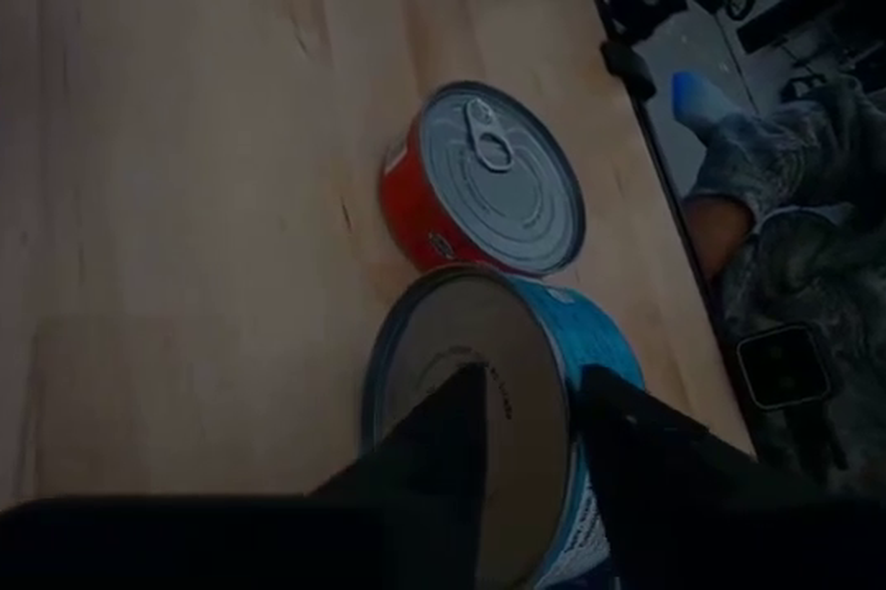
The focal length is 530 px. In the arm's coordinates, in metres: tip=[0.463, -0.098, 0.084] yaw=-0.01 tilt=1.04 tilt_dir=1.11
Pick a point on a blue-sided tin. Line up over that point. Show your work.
Blue-sided tin: at (499, 320)
Going straight down, the gripper lands at: (539, 392)
Gap right in the picture ≈ -0.007 m
Gap up in the picture ≈ 0.016 m
Picture right, in the arm's axes = (cos(yaw), sin(yaw)) = (cos(-0.01), sin(-0.01)) = (1.000, -0.010)
Picture up, in the arm's axes = (-sin(yaw), cos(yaw)) = (0.010, 1.000)
Move = gap right * picture right + gap up * picture up = -0.007 * (1.000, -0.010) + 0.016 * (0.010, 1.000) = (-0.007, 0.016) m
Goal = tip + move = (0.463, -0.098) + (-0.007, 0.016) = (0.456, -0.082) m
Distance to move = sqrt((-0.007)^2 + 0.016^2) = 0.017 m
Lined up to begin with (within 0.02 m)? 0.017 < 0.02, so yes
